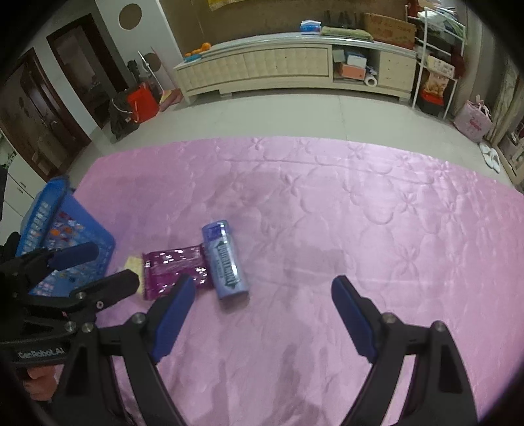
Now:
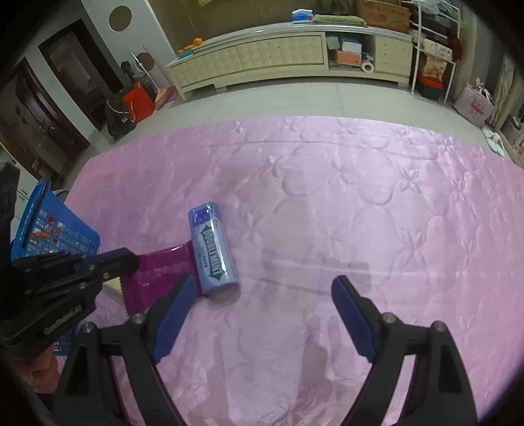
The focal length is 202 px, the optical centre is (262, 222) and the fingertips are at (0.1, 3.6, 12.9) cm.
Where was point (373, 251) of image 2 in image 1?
[376, 262]
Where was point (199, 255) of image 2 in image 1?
[215, 267]
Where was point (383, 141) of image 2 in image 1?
[386, 167]
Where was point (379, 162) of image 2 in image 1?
[382, 186]
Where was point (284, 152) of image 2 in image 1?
[301, 173]
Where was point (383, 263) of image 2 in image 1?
[383, 273]
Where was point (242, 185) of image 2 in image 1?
[263, 201]
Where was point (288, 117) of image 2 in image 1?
[303, 137]
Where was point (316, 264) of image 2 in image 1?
[327, 274]
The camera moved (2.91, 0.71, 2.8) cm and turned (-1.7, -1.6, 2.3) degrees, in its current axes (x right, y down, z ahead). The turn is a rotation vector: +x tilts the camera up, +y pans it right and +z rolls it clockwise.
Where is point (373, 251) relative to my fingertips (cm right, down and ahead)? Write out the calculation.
In image 1: (376, 262)
Lens distortion: too large to triangulate
Depth by eye ≈ 15.2 cm
Right of the camera ≈ 9.5 cm
Down from the camera ≈ 2.5 cm
Offset = (right, down, depth) − fingertips = (9.5, 2.5, 15.2) − (0.1, 3.6, 12.9) = (9.4, -1.1, 2.3) cm
Between the fingers? no
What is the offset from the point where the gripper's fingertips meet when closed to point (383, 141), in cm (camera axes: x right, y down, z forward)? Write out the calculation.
In image 1: (386, 167)
Lens distortion: too large to triangulate
Depth by eye ≈ 19.9 cm
Right of the camera ≈ 14.6 cm
Down from the camera ≈ -9.9 cm
Offset = (right, down, depth) − fingertips = (14.6, -9.9, 19.9) − (0.1, 3.6, 12.9) = (14.5, -13.5, 7.0) cm
Between the fingers? no
